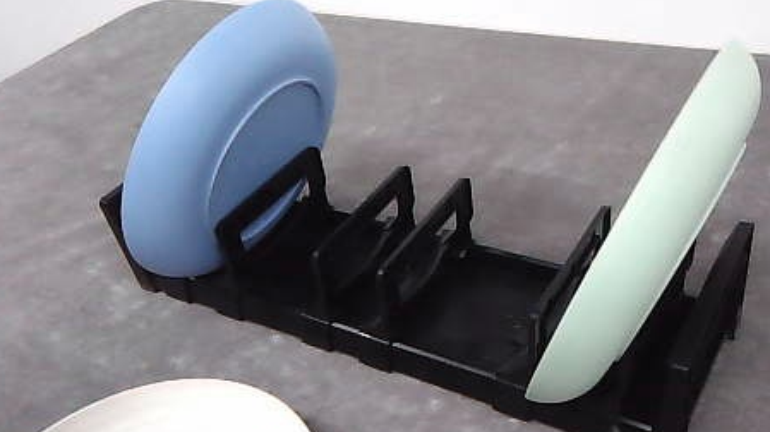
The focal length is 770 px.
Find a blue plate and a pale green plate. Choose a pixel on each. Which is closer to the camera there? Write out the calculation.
Blue plate: pixel (247, 100), depth ≈ 43.7 cm
Pale green plate: pixel (685, 177), depth ≈ 29.7 cm
Compare the depths: 29.7 < 43.7
Closer: pale green plate
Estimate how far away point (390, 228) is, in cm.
53.1
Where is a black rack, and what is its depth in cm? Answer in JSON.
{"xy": [453, 312], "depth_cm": 49.7}
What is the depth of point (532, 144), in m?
0.64
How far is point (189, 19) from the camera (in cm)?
96.4
